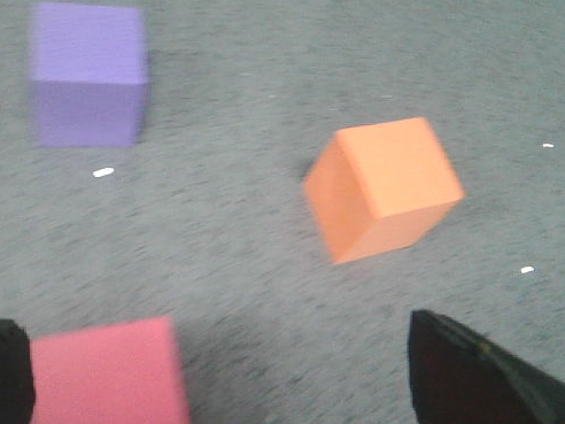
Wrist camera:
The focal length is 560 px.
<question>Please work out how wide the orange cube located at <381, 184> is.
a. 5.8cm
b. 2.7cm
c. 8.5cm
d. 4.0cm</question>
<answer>c</answer>
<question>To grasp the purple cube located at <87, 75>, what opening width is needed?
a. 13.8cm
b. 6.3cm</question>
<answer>b</answer>
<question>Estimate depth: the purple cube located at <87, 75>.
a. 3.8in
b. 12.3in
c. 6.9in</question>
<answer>b</answer>
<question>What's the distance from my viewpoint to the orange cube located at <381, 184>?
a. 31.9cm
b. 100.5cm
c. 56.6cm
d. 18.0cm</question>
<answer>a</answer>
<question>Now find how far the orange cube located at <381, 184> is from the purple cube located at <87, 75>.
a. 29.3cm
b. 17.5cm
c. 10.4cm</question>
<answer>b</answer>
